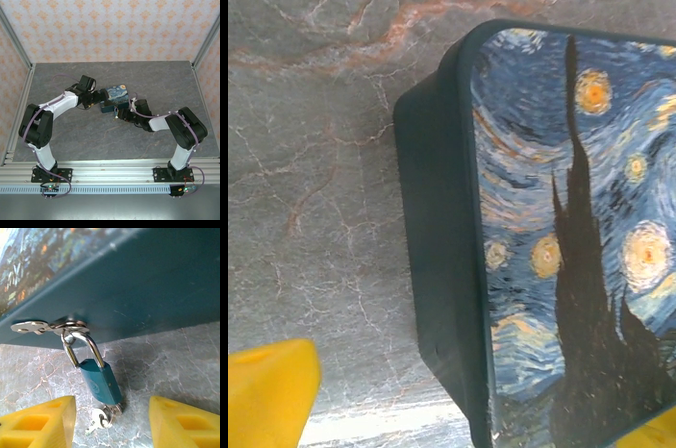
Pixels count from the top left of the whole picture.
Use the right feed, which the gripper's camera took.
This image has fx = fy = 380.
**Determine the displacement, expressed in the gripper frame, that brings the fingertips to the painted box at (632, 227). Use centimetres. Digits only. Use signs: + is right and up and forward.**
[3.9, 1.8, 3.6]

